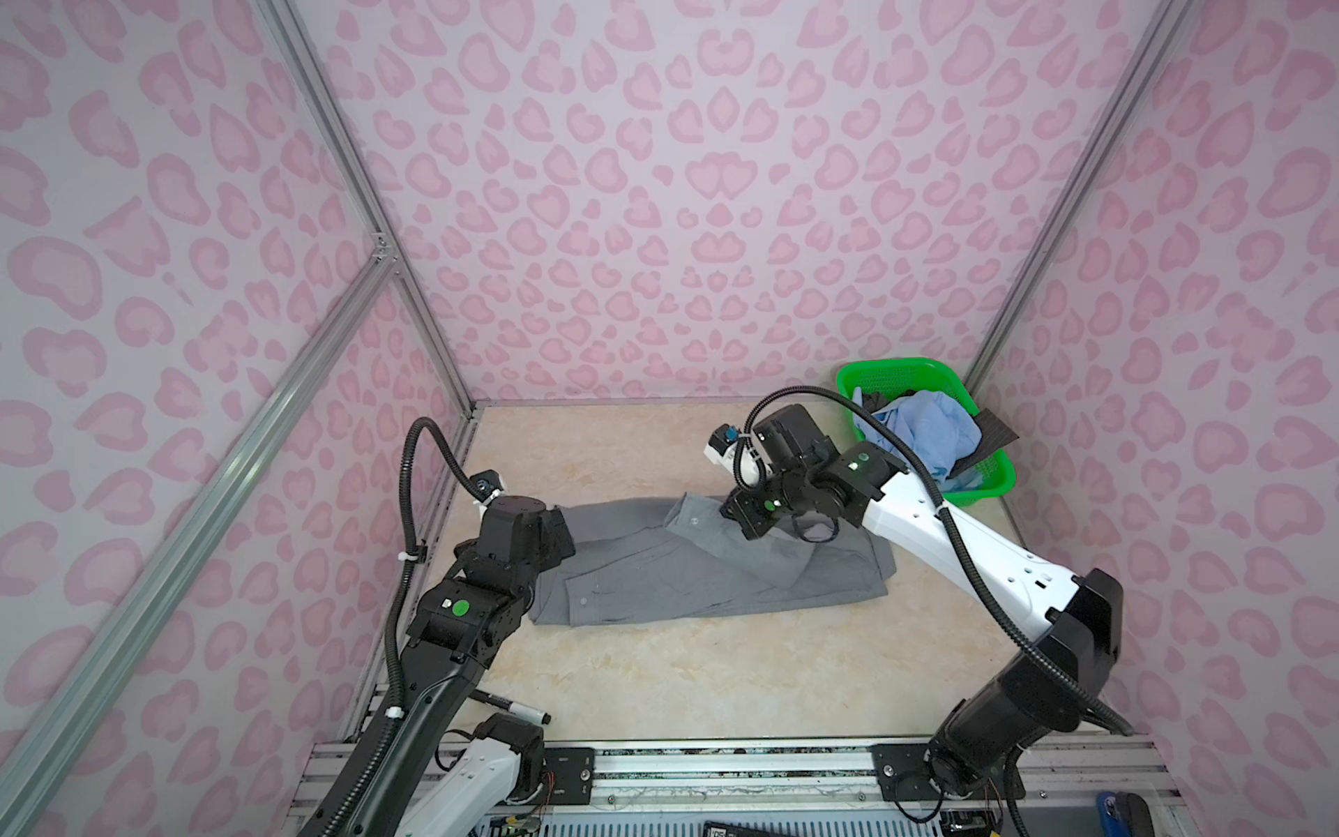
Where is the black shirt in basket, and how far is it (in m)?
(994, 435), 1.009 m
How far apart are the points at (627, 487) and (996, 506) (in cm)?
74.6
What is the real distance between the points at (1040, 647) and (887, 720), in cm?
45.2
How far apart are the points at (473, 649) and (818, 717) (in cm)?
56.4
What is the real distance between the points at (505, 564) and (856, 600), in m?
0.636
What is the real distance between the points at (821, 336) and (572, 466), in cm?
60.6
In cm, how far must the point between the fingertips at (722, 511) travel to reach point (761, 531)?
10.9
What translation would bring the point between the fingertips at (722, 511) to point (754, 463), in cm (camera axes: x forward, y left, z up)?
-9.6, -3.6, 7.5
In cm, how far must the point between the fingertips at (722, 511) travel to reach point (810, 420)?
23.4
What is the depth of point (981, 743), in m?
0.600
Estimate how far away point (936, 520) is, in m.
0.497
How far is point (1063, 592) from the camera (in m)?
0.443
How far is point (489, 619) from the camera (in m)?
0.487
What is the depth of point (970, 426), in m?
1.031
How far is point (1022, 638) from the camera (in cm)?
40.6
